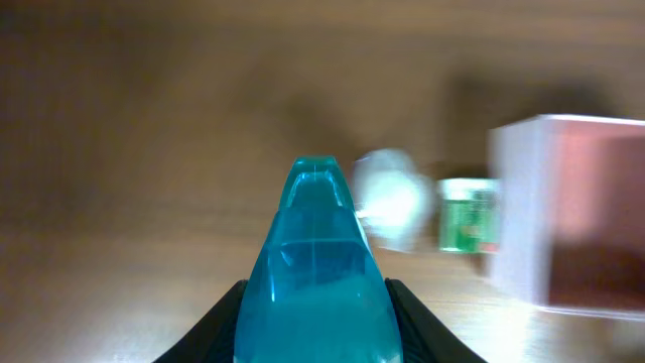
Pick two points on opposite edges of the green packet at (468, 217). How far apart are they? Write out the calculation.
Actual size ≈ 8.6 cm
Endpoints: (468, 178), (468, 252)
Apparent size = 252 - 178 = 74 px
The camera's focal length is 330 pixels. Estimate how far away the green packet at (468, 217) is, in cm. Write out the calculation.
Distance = focal length · actual size / apparent size = 330 · 8.6 / 74 = 38.4 cm
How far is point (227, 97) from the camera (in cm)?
39.6
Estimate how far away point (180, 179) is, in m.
0.396
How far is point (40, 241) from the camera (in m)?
0.393
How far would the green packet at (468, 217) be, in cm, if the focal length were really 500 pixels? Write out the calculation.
Distance = focal length · actual size / apparent size = 500 · 8.6 / 74 = 58.1 cm
